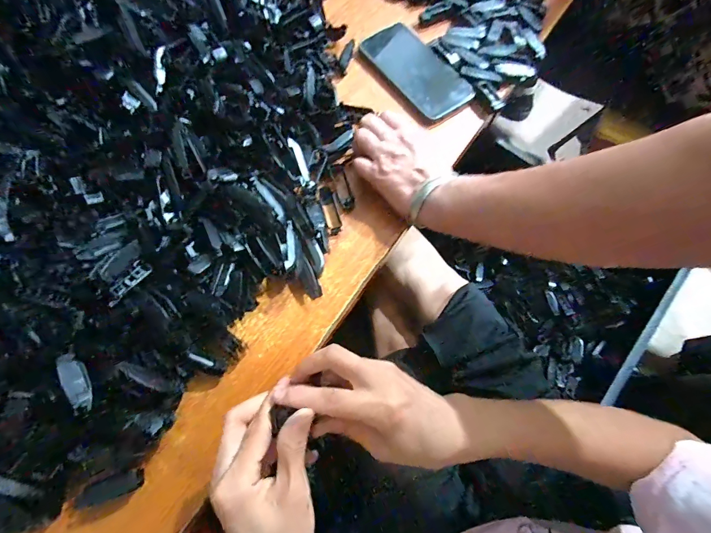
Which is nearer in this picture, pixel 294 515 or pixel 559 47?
pixel 294 515

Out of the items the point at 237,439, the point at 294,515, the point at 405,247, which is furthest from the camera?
the point at 405,247

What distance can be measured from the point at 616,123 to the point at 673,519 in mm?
674

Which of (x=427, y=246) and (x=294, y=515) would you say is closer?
(x=294, y=515)

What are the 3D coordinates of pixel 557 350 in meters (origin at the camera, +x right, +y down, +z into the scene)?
(0.396, 0.165, 0.706)

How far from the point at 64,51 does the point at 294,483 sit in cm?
48.3

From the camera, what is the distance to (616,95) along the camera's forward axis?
644 millimetres

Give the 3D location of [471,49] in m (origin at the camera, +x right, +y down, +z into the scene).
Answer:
(0.156, -0.293, 0.472)

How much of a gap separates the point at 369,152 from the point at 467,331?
0.884ft

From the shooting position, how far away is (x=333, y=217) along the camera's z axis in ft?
1.31

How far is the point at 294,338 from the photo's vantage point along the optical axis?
0.35 m

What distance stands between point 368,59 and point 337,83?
60 millimetres

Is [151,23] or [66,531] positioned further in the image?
[151,23]

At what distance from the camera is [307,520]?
0.23 m

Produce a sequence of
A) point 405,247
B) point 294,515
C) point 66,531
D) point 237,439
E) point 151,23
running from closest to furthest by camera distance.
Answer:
point 294,515
point 237,439
point 66,531
point 151,23
point 405,247

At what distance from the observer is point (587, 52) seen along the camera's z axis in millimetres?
646

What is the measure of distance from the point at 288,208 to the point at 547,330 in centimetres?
61.2

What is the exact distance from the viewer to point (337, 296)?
373mm

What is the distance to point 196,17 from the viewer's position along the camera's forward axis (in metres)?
0.39

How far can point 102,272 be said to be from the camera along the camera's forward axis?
0.988 feet

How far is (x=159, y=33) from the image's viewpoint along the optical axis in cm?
36.7

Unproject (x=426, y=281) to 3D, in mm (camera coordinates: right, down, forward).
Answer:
(106, 22, 532)

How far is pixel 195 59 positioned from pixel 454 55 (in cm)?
32.5
